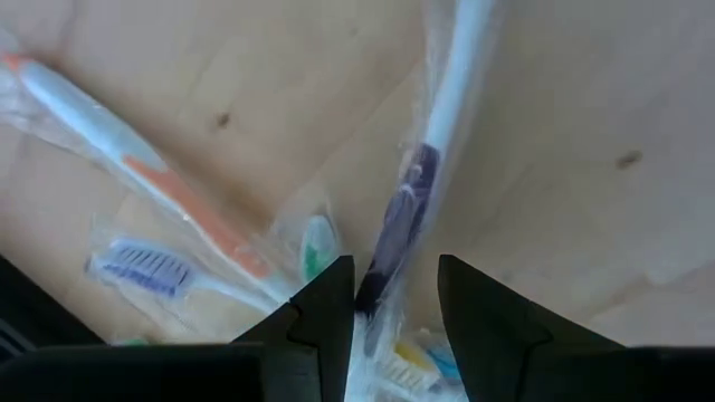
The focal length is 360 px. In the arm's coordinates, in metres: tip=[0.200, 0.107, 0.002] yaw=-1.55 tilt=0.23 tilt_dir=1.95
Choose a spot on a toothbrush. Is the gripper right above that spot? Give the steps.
Toothbrush: pixel (95, 123)
Spot straight below the gripper: (394, 266)
Offset right in the picture: about -0.102 m
Offset up in the picture: about 0.038 m
Picture right, in the arm's axes = (cos(yaw), sin(yaw)) = (cos(-1.55), sin(-1.55)) = (0.021, -1.000)
Picture up, in the arm's axes = (-sin(yaw), cos(yaw)) = (1.000, 0.021)
Move = offset right * picture right + offset up * picture up = -0.102 * (0.021, -1.000) + 0.038 * (1.000, 0.021) = (0.036, 0.103) m
Goal = tip + move = (0.200, 0.107) + (0.036, 0.103) = (0.236, 0.210) m
Distance to move = sqrt(0.036^2 + 0.103^2) = 0.109 m
Lined up (within 0.02 m)? 0.109 >= 0.02, so no
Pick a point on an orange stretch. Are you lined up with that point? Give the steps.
Orange stretch: pixel (229, 240)
Spot straight below the gripper: (394, 266)
Offset right in the picture: about -0.059 m
Offset up in the picture: about -0.002 m
Picture right, in the arm's axes = (cos(yaw), sin(yaw)) = (cos(-1.55), sin(-1.55)) = (0.021, -1.000)
Picture up, in the arm's axes = (-sin(yaw), cos(yaw)) = (1.000, 0.021)
Move = offset right * picture right + offset up * picture up = -0.059 * (0.021, -1.000) + (-0.002) * (1.000, 0.021) = (-0.003, 0.059) m
Goal = tip + move = (0.200, 0.107) + (-0.003, 0.059) = (0.197, 0.166) m
Distance to move = sqrt((-0.003)^2 + 0.059^2) = 0.059 m
Lined up (within 0.02 m)? 0.059 >= 0.02, so no
